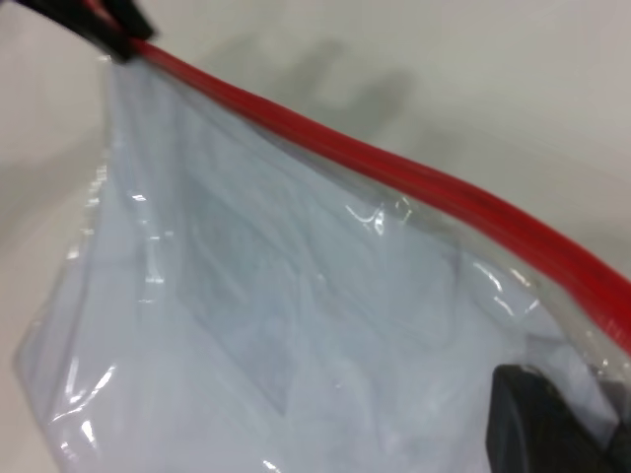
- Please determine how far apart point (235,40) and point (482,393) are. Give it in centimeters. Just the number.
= 29.0
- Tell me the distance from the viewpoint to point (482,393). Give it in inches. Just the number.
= 8.2
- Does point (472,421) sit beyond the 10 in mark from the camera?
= no
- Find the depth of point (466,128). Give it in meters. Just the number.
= 0.272
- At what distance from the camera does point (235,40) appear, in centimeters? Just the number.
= 40.1
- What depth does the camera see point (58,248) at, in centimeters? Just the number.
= 39.7
